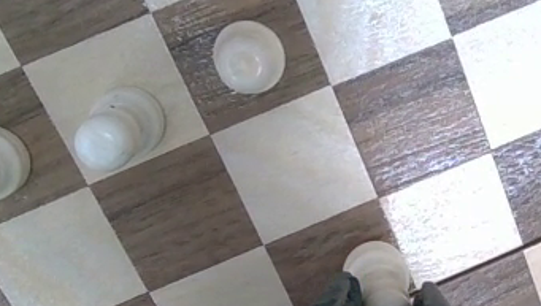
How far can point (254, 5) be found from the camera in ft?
0.52

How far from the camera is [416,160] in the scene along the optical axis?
0.546 feet

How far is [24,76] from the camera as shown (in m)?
0.16

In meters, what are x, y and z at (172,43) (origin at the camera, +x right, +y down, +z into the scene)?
(-0.021, -0.024, 0.162)

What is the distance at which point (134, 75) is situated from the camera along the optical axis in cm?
16.4

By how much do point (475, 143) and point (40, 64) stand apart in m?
0.10

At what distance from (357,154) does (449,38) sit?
3.5 cm

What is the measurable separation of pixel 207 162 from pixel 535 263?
88 mm

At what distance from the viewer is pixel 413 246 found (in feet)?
0.56

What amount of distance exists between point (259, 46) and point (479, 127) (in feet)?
0.19

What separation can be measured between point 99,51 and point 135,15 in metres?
0.01

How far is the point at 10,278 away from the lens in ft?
0.57

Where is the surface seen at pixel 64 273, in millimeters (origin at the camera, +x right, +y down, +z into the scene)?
(-48, 29, 174)

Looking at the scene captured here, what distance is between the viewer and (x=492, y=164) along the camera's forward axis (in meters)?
0.17

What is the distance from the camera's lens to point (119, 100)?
0.15 m

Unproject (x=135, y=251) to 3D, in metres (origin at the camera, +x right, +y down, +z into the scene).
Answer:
(-0.032, 0.024, 0.172)

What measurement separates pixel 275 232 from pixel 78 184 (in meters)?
0.05

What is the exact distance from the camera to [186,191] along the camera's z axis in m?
0.17
